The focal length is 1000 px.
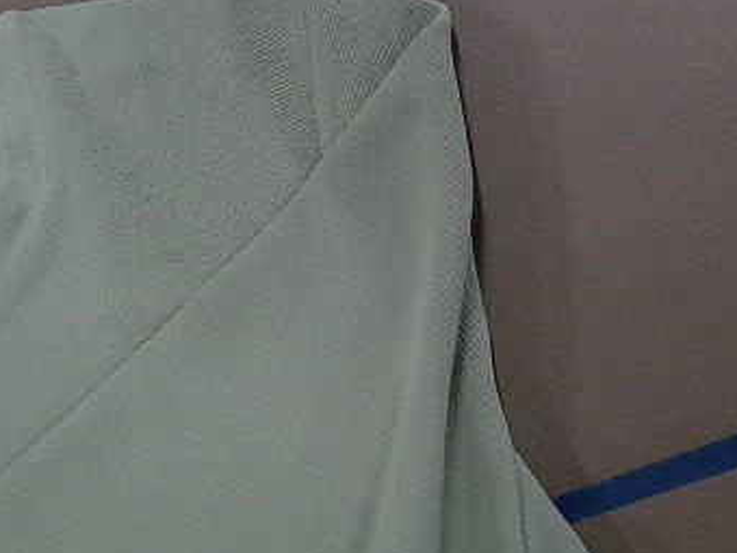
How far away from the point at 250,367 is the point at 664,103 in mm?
178

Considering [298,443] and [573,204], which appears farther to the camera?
[298,443]

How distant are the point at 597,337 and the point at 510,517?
0.219 feet

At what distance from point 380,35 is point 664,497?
191mm

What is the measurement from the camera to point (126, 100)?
0.415 m

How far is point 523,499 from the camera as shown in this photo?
33.8cm

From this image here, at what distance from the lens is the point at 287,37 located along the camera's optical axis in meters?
0.389

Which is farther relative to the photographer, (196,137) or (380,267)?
(196,137)

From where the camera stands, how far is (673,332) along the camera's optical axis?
0.332 m

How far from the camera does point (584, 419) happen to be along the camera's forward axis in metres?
0.340

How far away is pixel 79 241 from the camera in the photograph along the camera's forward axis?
0.417 metres

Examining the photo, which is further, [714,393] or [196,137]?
[196,137]

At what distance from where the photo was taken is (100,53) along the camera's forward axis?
0.421 metres

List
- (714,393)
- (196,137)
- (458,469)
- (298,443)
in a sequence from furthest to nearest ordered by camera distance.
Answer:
(196,137) → (298,443) → (458,469) → (714,393)

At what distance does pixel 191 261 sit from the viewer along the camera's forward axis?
397 millimetres

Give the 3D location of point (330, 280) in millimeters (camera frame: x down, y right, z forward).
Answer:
(2, -14, 375)

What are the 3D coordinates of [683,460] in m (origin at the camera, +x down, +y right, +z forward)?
(0.059, 0.102, 0.328)

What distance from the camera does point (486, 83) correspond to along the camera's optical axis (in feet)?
1.187

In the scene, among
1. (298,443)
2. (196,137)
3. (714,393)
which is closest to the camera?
(714,393)

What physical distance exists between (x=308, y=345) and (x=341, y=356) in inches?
0.54

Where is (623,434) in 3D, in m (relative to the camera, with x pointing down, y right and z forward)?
(0.052, 0.084, 0.335)

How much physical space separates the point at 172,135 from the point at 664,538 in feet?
0.783

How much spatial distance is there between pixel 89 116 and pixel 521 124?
7.25 inches
